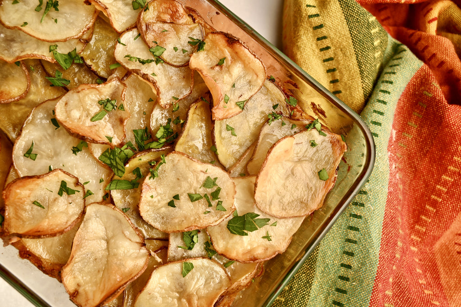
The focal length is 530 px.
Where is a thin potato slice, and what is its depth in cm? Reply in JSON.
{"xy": [57, 152], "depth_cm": 30.9}
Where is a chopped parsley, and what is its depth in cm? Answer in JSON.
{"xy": [246, 223], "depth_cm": 32.9}
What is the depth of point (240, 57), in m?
0.32
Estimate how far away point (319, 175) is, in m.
0.34
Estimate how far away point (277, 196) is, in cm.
33.2
